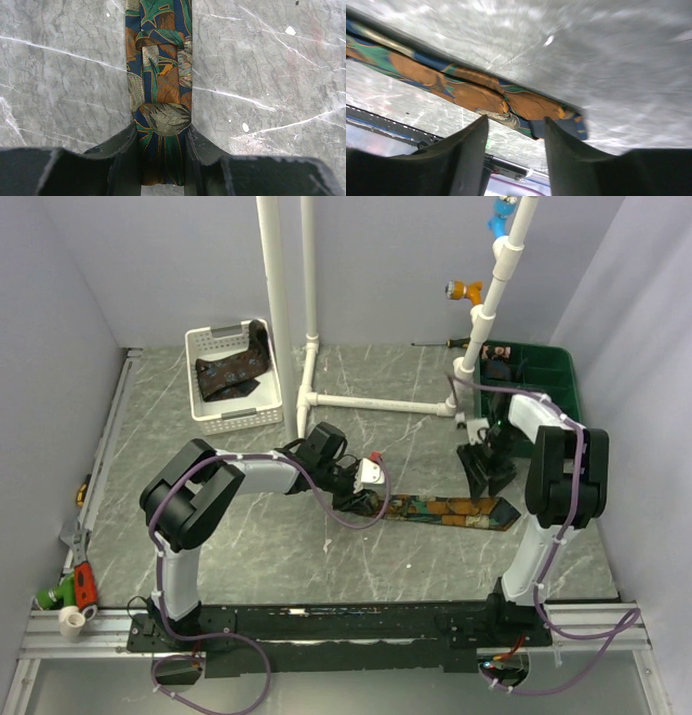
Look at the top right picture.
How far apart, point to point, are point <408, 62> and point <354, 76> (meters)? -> 0.127
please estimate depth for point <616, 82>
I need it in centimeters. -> 13.1
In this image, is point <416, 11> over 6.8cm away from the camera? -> Yes
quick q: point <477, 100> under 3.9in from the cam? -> No
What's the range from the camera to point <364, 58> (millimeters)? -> 162
